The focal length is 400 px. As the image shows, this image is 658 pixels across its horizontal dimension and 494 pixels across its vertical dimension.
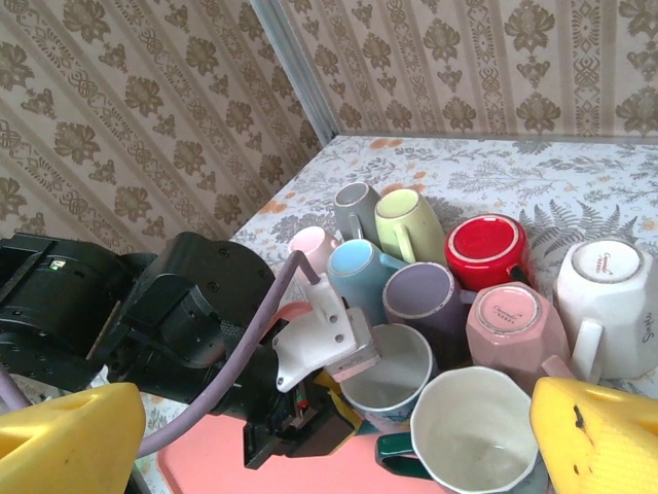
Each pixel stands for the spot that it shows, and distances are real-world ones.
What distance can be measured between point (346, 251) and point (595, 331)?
0.250 meters

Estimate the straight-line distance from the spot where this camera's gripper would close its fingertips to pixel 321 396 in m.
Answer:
0.222

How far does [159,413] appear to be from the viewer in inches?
21.73

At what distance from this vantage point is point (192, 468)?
46.0 cm

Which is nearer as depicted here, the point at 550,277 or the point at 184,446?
the point at 550,277

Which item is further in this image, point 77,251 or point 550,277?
point 550,277

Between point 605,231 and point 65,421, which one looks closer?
point 65,421

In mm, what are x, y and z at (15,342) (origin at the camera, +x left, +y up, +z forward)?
(165, -50, 207)

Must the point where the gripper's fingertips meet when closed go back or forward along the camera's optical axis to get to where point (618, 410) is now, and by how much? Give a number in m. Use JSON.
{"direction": "back", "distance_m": 0.020}

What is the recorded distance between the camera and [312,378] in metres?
0.306

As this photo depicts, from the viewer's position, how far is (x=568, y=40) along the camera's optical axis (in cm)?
53.8

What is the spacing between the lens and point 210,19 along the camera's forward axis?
0.765 metres

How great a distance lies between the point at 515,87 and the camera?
632 millimetres

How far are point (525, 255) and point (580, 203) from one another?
17.3 centimetres

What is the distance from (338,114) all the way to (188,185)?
1.289 ft

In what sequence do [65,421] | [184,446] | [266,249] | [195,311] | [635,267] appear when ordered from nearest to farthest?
[65,421] → [195,311] → [635,267] → [184,446] → [266,249]

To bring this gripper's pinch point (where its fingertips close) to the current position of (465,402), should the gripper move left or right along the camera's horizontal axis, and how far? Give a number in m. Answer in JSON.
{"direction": "right", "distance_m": 0.098}

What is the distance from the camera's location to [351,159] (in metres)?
0.835

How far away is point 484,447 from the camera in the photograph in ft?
1.003

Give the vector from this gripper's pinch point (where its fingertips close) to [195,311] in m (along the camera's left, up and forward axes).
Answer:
(0.072, 0.002, 0.115)

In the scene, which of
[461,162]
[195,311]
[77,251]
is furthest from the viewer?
[461,162]

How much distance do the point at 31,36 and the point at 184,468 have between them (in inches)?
25.67

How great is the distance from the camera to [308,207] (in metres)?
0.770

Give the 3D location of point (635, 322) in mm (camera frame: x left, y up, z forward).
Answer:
(-230, -57, 300)

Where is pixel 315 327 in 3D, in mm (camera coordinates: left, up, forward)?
(11, -54, 269)

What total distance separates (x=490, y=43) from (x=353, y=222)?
0.360 m

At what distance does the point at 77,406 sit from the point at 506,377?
0.265 metres
